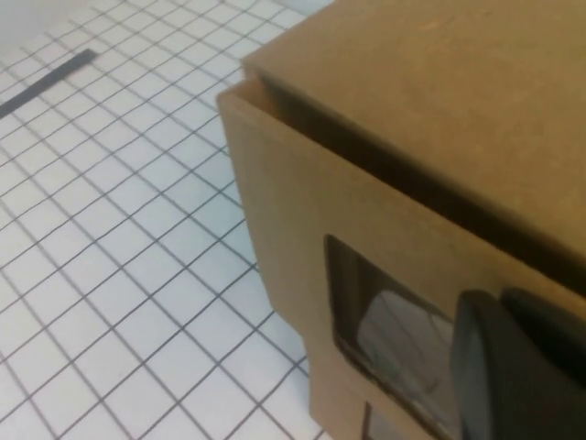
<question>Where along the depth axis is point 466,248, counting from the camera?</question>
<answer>13.0 cm</answer>
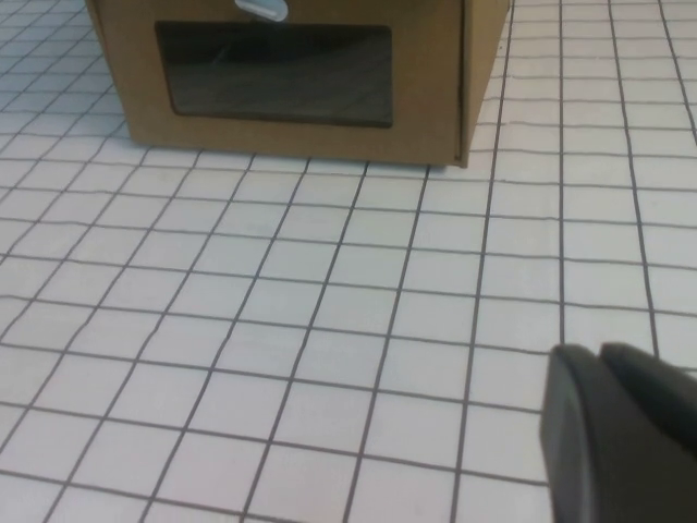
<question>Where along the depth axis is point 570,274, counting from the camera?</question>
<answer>39.3 cm</answer>
